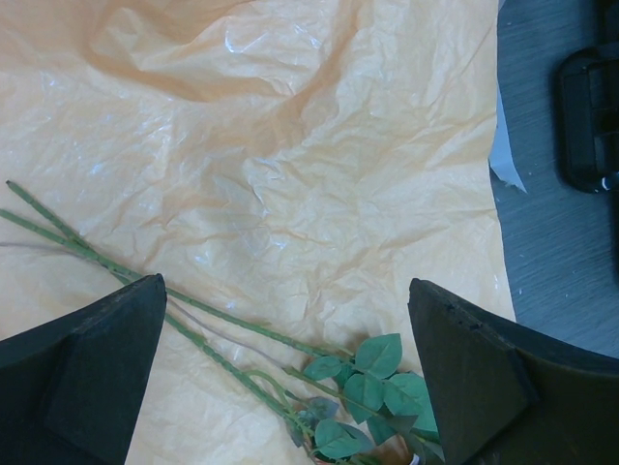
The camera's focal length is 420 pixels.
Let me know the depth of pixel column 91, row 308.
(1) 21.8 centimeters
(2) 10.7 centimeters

2

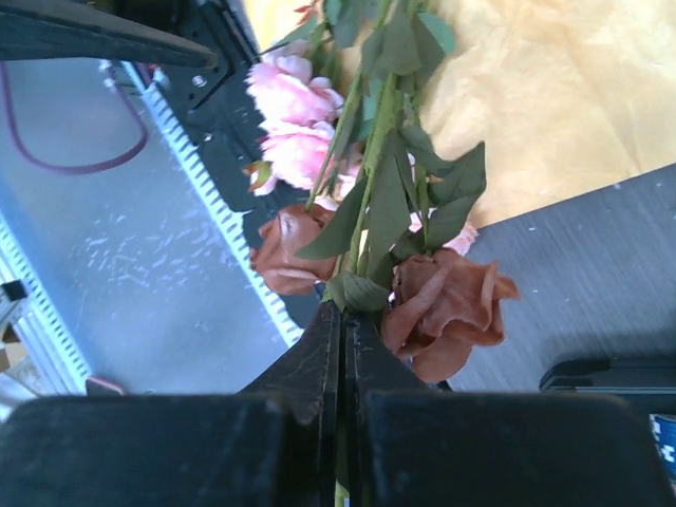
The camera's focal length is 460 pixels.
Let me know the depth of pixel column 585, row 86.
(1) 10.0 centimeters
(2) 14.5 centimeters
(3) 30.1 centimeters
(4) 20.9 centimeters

3

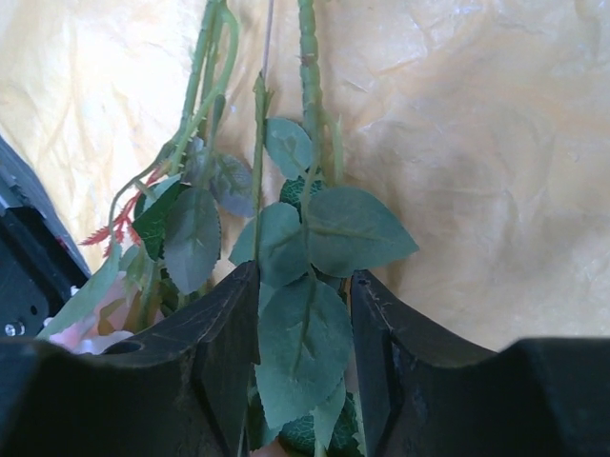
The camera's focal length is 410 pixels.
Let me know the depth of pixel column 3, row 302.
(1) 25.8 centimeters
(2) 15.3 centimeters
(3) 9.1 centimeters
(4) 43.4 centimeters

1

